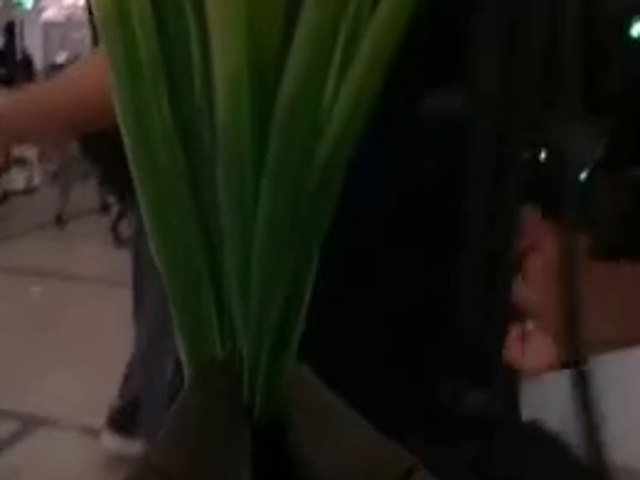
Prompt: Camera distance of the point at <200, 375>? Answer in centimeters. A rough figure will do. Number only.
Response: 10

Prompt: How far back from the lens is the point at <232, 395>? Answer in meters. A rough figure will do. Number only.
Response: 0.09

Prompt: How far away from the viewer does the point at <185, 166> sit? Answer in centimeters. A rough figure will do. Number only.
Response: 10

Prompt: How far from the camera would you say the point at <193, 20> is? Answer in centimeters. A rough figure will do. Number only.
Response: 10

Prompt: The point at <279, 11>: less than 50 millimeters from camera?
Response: no

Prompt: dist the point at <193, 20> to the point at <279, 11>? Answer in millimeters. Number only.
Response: 11

